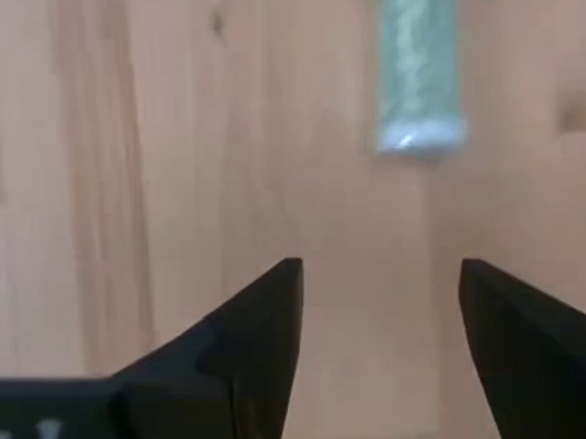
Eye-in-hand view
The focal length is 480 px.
In the tool frame, the up-or-down offset from the tool line to the teal translucent bottle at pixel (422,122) is 2.3 cm up.
Only counting the approach direction, the teal translucent bottle is forward of the fingertip plane by 5.7 cm.
The teal translucent bottle lies to the gripper's right.
